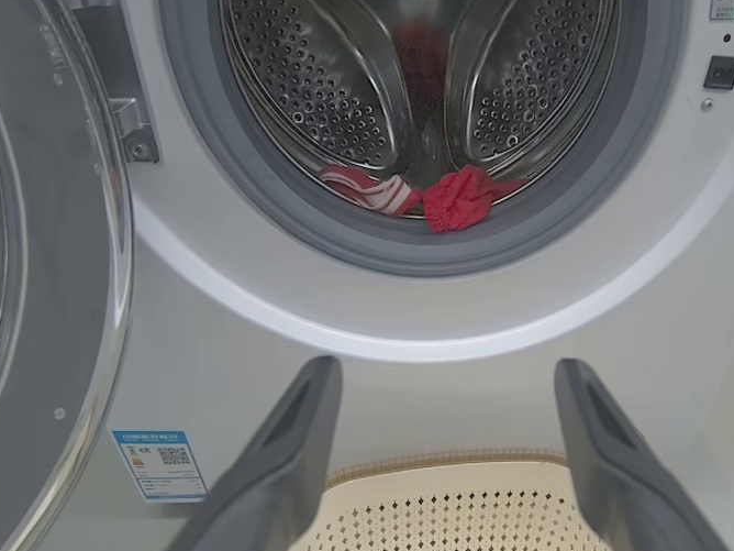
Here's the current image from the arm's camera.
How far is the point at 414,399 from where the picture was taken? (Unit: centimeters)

It's roughly 47.6 centimeters from the lens.

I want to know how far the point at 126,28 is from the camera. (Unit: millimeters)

About 329 millimeters.

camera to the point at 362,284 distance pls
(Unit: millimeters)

About 431 millimeters from the camera.

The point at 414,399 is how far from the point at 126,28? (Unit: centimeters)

I get 34.4 centimeters.

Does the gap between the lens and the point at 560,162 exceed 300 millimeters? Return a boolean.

true

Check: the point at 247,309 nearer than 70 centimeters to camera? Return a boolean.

true

